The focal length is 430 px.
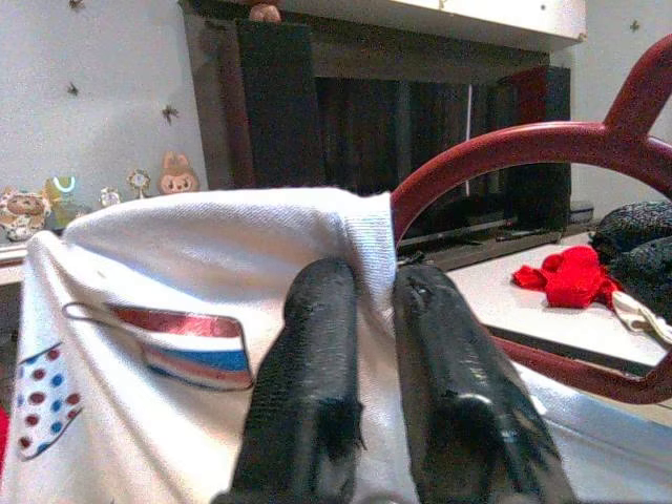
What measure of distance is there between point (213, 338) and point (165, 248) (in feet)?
0.103

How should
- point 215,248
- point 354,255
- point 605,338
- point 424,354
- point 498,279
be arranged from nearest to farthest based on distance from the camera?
point 424,354 → point 354,255 → point 215,248 → point 605,338 → point 498,279

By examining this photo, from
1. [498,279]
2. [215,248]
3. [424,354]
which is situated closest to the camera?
[424,354]

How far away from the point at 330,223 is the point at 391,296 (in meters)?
0.021

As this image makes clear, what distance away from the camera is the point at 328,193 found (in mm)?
100

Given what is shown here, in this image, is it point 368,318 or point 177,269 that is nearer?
point 368,318

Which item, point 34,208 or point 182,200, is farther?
point 34,208

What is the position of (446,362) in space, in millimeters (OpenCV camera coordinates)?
(16, 16, 63)

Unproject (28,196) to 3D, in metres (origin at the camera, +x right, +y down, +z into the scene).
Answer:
(-0.831, -0.156, 1.129)

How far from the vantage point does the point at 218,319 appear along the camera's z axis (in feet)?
0.421

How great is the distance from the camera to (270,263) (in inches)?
4.37

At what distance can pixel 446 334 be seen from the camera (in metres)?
0.067

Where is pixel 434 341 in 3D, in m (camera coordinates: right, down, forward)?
(0.015, 0.014, 0.066)

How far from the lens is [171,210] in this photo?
12.2 centimetres

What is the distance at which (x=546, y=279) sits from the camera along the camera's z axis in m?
0.812

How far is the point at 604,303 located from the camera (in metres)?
0.706

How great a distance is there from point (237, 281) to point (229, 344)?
19 mm

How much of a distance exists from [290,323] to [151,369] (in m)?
0.097

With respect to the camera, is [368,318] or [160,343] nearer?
[368,318]

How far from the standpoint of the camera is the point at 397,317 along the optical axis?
80 mm

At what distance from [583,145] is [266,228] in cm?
7.6

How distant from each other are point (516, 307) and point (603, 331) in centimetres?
16.2

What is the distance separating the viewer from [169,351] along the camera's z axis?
13.7 cm
